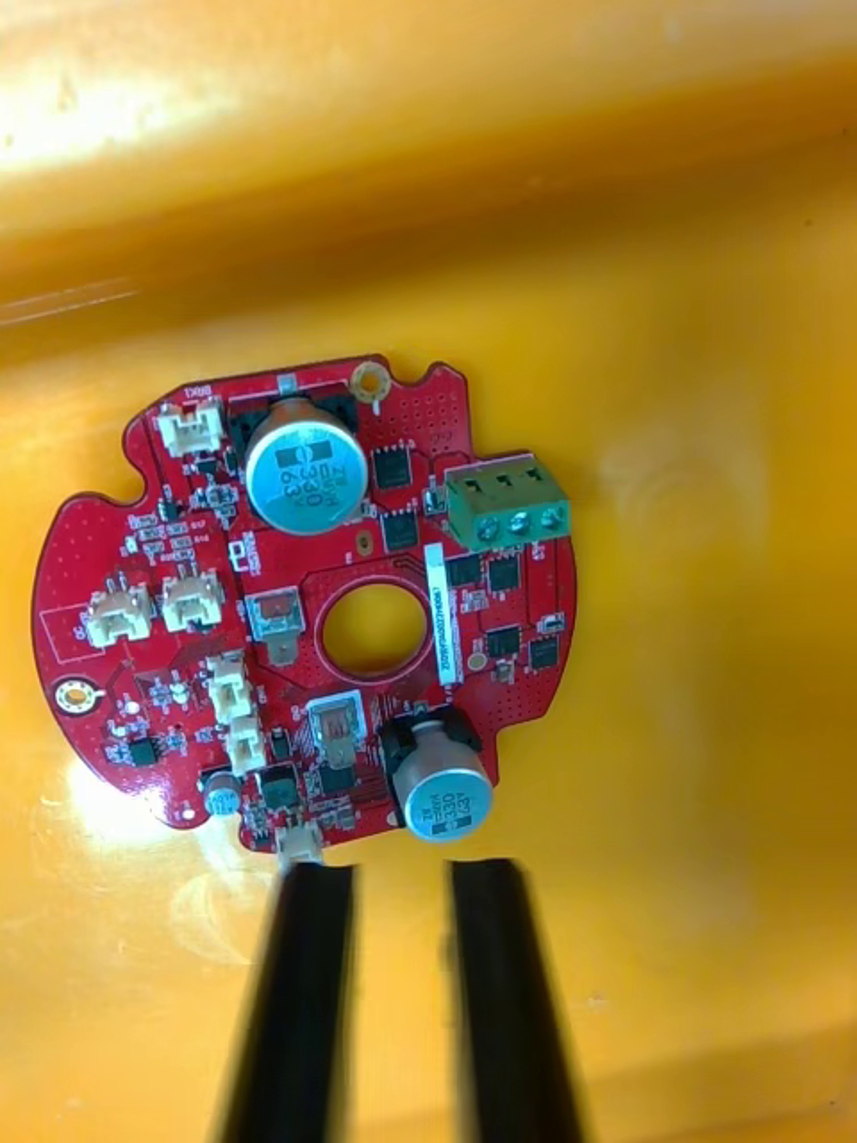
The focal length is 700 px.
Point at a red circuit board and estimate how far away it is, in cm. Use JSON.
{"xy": [161, 688], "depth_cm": 12.6}
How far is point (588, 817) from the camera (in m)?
0.154
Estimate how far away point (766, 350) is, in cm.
11.3
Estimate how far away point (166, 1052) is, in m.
0.180
